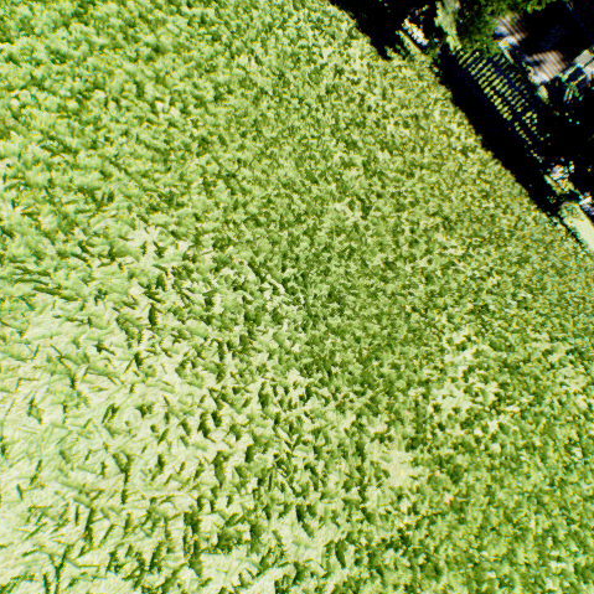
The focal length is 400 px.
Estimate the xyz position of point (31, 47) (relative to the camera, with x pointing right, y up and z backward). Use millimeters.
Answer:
(-2085, 1966, -3174)

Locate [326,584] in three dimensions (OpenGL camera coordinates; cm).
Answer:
(20, -184, -254)

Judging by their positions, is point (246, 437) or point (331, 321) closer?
point (246, 437)

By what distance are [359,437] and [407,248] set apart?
114 inches

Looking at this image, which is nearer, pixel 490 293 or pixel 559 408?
pixel 559 408

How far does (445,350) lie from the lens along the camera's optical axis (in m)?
4.71

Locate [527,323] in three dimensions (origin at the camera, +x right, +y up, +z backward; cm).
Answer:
(383, -43, -647)

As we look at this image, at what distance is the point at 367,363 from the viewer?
365 cm

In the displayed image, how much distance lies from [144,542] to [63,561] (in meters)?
0.37

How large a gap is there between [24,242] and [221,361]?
1438mm

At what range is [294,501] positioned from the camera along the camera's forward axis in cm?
260

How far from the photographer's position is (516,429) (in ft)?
15.3

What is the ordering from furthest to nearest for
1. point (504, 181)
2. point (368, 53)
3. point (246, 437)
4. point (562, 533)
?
point (504, 181), point (368, 53), point (562, 533), point (246, 437)

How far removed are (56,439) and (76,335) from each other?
22.7 inches

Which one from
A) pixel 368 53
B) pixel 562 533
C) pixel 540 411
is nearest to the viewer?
pixel 562 533

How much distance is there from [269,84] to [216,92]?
117 centimetres

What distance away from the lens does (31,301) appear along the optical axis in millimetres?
2333

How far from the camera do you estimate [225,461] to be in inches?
97.1

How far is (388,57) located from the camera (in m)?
9.18

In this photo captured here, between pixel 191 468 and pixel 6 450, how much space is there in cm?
94

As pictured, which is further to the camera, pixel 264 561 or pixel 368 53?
pixel 368 53

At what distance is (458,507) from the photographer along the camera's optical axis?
3444mm

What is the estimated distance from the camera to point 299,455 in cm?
287
